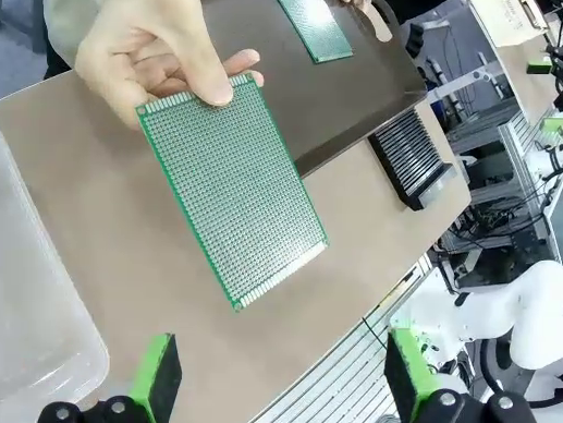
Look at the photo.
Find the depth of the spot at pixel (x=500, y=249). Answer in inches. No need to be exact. roughly 89in
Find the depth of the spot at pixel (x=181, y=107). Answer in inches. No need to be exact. roughly 8in
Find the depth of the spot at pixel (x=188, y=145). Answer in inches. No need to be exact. roughly 8in
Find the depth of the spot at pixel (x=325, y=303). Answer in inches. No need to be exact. roughly 26in
